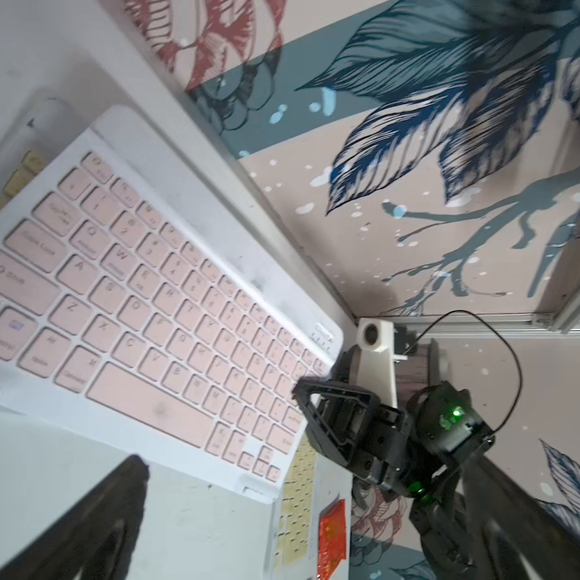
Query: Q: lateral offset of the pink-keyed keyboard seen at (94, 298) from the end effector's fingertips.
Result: 11.3 centimeters left
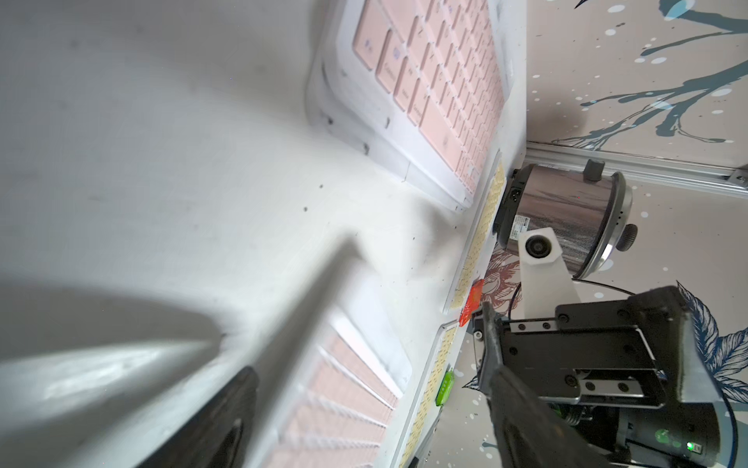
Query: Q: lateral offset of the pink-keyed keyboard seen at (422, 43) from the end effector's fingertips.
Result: 2.4 centimeters right
